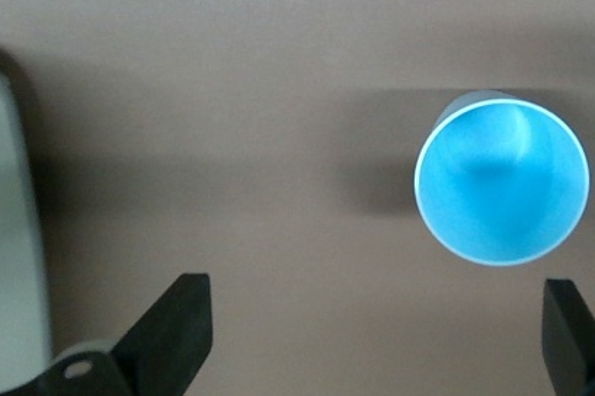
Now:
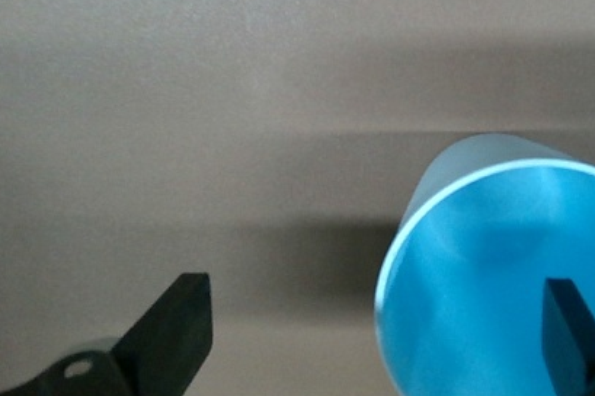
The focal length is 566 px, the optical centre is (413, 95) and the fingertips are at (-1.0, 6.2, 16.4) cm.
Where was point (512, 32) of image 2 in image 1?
[504, 22]
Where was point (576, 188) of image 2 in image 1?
[535, 122]
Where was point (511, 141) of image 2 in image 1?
[497, 94]
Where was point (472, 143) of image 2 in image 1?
[471, 95]
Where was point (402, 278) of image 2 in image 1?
[426, 179]
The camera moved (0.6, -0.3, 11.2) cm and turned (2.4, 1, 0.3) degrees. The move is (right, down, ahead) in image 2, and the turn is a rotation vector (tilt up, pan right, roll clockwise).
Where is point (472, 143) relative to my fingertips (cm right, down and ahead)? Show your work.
Match in image 1: (471, 95)
Lens distortion: small, but the shift is too small to rely on once the turn is undone
Depth ≈ 19.3 cm
Right of the camera = (x − centre x) × depth / focal length = (472 − 413) × 19.3 / 566 = 2.0 cm
Down from the camera = (y − centre y) × depth / focal length = (143 − 95) × 19.3 / 566 = 1.6 cm
From the fingertips = (right, down, depth) − fingertips = (2.0, 1.6, 19.3) − (-1.0, 6.2, 16.4) = (3.0, -4.6, 2.9) cm
If I closed now, would that point be between the fingertips? no
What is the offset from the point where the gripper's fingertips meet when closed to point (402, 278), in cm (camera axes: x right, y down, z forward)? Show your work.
Match in image 1: (426, 179)
Lens distortion: small
Corrected for the turn = (426, 179) rotated by (-2.4, -1, -0.3) degrees = (417, 203)
Disparity in y = 203 − 278 = -75 px
Pixels from centre = 203 − 95 = 108 px
Depth = (focal length × move down − pixels from centre × move ahead) / disparity = (566 × (-0.3) − 108 × 11.2) / (-75) = (-169.8 − 1209.6) / (-75) = -1379.4 / (-75) = 18.4 cm
Right of the camera = (x − centre x) × depth / focal length = (402 − 413) × 18.4 / 566 = -0.4 cm
Down from the camera = (y − centre y) × depth / focal length = (278 − 95) × 18.4 / 566 = 5.9 cm
From the fingertips = (right, down, depth) − fingertips = (-0.4, 5.9, 18.4) − (-1.0, 6.2, 16.4) = (0.6, -0.3, 2.0) cm
If I closed now, would that point be between the fingertips? no
